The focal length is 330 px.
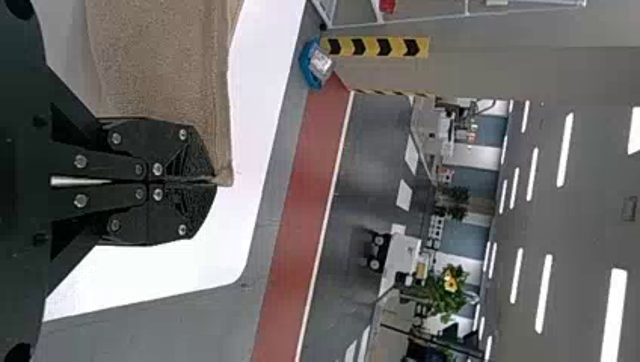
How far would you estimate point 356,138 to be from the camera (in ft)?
12.028

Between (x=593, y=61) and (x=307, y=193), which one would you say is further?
(x=307, y=193)

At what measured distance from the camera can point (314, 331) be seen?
340.5cm

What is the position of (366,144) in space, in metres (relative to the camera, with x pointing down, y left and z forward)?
(-0.439, -0.506, 4.044)

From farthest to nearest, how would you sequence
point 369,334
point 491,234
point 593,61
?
point 491,234 → point 369,334 → point 593,61

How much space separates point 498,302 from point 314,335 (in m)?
7.752

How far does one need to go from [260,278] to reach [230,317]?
0.326 m

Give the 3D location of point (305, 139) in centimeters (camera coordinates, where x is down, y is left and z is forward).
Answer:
(-30.6, 14.6, 250.2)

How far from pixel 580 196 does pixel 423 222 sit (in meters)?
7.789

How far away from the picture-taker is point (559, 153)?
5.988 m

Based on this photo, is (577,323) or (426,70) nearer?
(426,70)

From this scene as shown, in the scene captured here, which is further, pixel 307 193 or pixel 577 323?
pixel 577 323

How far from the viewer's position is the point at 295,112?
2.286 meters

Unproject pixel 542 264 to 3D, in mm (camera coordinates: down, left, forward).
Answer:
(1506, -3849, 5743)

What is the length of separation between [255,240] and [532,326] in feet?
19.147

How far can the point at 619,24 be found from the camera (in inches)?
69.32

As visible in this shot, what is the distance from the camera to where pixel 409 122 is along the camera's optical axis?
663.9cm

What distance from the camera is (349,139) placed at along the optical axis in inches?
135.99

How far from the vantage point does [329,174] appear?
10.139ft

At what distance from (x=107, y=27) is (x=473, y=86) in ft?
8.690

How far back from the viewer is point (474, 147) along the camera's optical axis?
46.540 ft

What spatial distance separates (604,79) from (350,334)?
14.207 feet

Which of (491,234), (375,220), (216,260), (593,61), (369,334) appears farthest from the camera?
(491,234)
